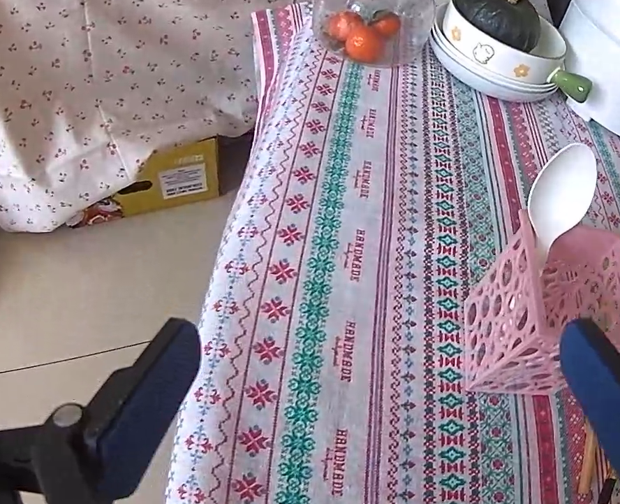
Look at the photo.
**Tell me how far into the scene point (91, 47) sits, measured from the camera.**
0.461 m

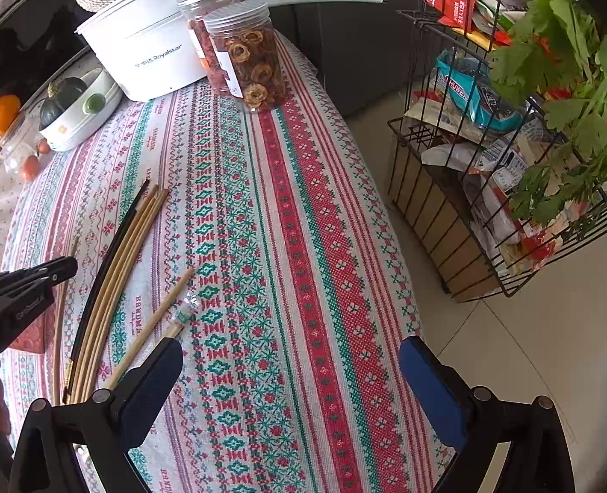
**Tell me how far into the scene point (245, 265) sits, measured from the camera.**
0.184 m

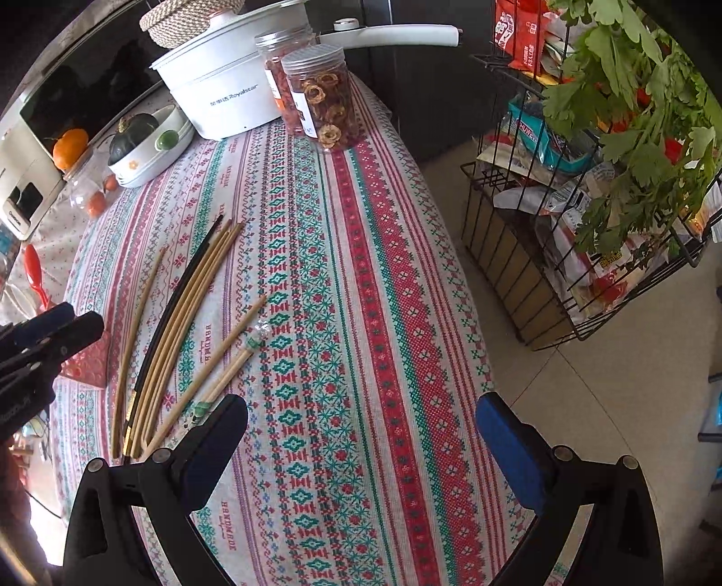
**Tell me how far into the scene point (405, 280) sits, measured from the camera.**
0.191 m

